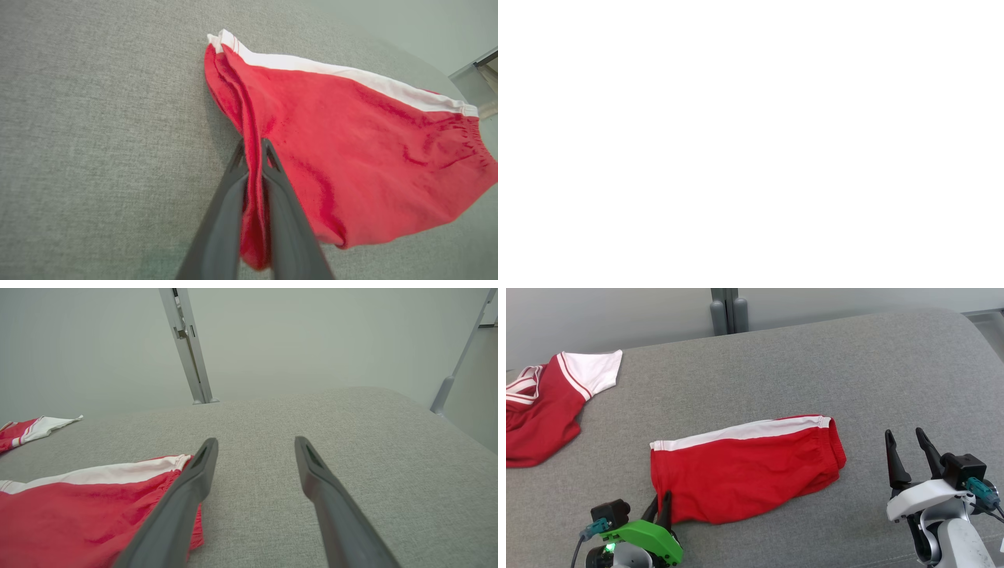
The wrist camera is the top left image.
est. distance the spot at (x=132, y=178) to the garment seen at (x=350, y=135)	0.169 m
distance from camera to the garment seen at (x=350, y=135)	0.168 m
distance camera to the spot at (x=346, y=142)	0.164 m
the spot at (x=444, y=39) depth	0.720 m
Euclidean distance the spot at (x=323, y=54) to the spot at (x=132, y=78)	0.213 m
